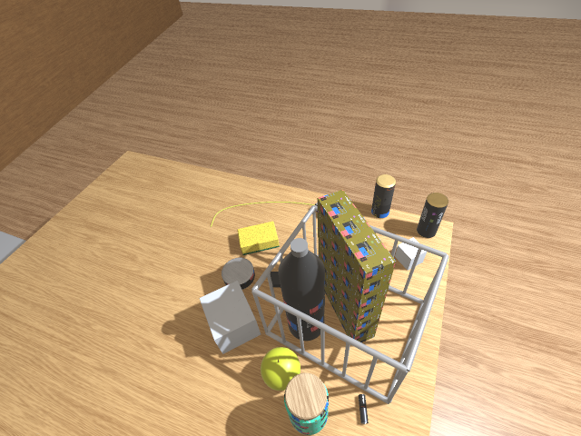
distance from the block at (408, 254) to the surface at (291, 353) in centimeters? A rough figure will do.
~38 centimeters

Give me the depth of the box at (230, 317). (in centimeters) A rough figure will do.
~73 centimeters

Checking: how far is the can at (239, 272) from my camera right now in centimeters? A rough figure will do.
~87 centimeters

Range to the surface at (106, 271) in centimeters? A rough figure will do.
~95 centimeters

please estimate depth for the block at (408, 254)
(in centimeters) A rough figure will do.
~84 centimeters

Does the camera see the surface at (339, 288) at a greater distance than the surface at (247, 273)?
no

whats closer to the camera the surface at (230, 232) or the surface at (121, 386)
the surface at (121, 386)

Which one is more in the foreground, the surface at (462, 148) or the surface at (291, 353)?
the surface at (291, 353)

